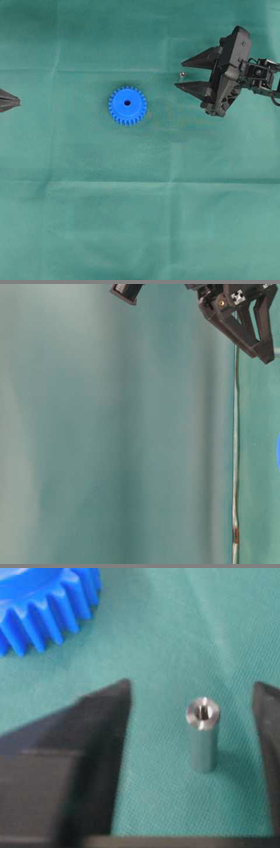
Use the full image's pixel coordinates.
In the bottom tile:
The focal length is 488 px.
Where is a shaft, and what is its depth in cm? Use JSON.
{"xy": [202, 735], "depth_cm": 17.2}
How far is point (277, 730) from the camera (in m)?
0.132
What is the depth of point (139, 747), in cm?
20.9
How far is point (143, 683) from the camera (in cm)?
22.4
